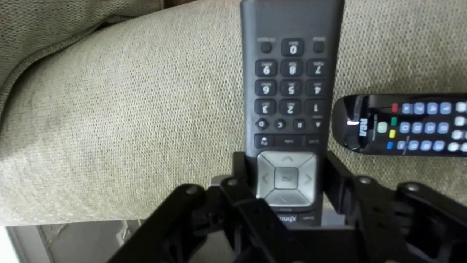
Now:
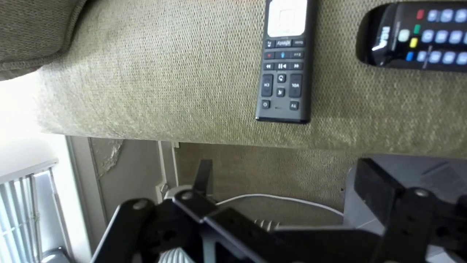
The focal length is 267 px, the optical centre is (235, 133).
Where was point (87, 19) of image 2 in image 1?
[17, 105]
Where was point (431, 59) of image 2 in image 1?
[410, 147]
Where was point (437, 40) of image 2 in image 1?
[413, 131]
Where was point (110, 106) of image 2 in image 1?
[60, 199]
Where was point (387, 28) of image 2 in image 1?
[365, 120]
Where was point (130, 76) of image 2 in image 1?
[83, 167]
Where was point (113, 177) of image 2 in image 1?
[66, 240]
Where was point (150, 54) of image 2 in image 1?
[105, 142]
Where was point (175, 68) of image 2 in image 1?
[137, 156]
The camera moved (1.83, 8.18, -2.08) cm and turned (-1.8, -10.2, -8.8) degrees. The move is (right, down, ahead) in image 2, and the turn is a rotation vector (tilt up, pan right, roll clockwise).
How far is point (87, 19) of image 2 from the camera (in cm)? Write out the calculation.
Match in image 1: (17, 105)
Lens distortion: small
Corrected for the turn = (17, 105) rotated by (1.8, 10.2, 8.8) degrees = (92, 74)
Shift in y = 74 − 19 = 55 px
Pixels from centre = 74 − 133 = -59 px
Depth = (focal length × move down − pixels from centre × move ahead) / shift = (267 × 8.18 − (-59) × (-2.08)) / 55 = (2184.06 − 122.72) / 55 = 2061.34 / 55 = 37.5 cm
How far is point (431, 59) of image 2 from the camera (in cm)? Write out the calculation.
Match in image 1: (410, 147)
Lens distortion: small
Corrected for the turn = (410, 147) rotated by (1.8, 10.2, 8.8) degrees = (482, 175)
Shift in y = 175 − 59 = 116 px
Pixels from centre = 175 − 133 = 42 px
Depth = (focal length × move down − pixels from centre × move ahead) / shift = (267 × 8.18 − 42 × (-2.08)) / 116 = (2184.06 − (-87.36)) / 116 = 2271.42 / 116 = 19.6 cm
